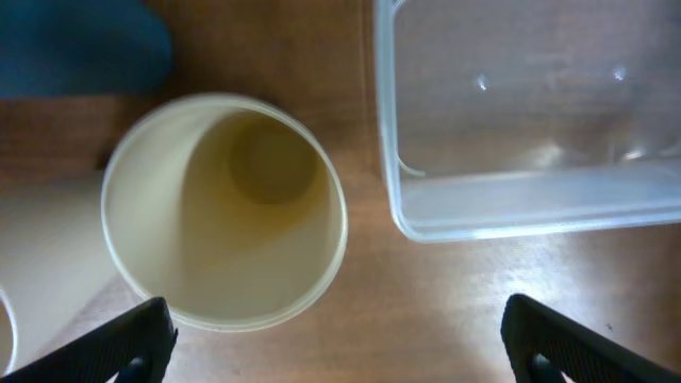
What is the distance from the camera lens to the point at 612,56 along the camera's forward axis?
11.27 inches

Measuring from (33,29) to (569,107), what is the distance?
353mm

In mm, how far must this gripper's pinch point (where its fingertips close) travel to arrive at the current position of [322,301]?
240

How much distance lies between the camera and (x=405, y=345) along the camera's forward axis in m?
0.34

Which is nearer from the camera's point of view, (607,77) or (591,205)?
(591,205)

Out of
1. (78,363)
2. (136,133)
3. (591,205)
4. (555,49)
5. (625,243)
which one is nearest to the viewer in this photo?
(78,363)

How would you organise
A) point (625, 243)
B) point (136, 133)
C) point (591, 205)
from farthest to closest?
point (625, 243)
point (591, 205)
point (136, 133)

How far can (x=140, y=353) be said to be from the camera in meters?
0.08

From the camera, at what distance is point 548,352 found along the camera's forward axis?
0.08 metres

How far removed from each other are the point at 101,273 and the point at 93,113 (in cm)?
14.0

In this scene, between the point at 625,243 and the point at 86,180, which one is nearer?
the point at 86,180

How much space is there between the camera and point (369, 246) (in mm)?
314

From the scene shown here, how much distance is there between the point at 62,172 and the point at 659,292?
22.34 inches

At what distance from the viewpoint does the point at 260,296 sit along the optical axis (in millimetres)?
154

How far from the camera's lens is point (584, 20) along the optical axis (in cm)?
27.8

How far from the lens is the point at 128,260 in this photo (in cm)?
13.6

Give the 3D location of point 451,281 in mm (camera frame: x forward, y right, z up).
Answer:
(328, 105, -85)

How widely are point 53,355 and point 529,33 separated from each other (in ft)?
1.11

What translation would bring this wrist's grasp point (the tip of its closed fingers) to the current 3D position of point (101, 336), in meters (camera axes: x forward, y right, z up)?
(-0.025, -0.048, 0.004)

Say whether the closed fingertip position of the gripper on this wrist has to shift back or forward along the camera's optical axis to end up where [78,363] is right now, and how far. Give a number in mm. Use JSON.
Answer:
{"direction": "back", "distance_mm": 33}

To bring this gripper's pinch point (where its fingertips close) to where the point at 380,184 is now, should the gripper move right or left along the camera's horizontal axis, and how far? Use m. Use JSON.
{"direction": "right", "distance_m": 0.035}

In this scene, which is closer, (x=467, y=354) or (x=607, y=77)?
(x=607, y=77)

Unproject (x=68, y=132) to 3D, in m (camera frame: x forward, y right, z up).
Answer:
(0.274, -0.219, 0.048)

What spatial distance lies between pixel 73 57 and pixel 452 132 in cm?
25.7

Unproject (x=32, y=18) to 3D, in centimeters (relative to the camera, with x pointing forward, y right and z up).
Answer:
(12.5, -11.3, 6.3)

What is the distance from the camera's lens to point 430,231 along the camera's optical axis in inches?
8.23

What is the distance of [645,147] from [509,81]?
145 mm
